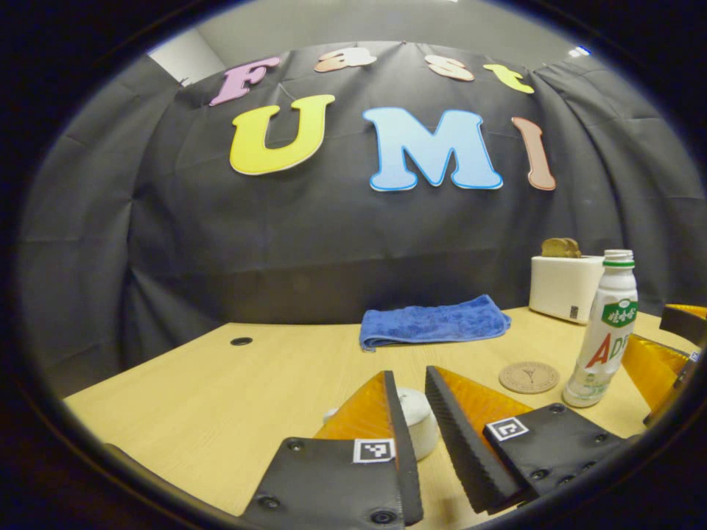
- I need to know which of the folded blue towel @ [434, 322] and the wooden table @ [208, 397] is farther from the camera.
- The folded blue towel
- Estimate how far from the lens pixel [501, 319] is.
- 19.5 inches
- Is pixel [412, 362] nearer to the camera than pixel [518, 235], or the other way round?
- Pixel [412, 362]
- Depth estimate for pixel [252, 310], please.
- 28.2 inches
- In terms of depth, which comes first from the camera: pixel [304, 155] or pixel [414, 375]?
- Pixel [414, 375]
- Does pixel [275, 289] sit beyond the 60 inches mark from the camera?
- No
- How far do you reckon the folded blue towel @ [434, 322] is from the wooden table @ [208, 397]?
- 21.3 inches
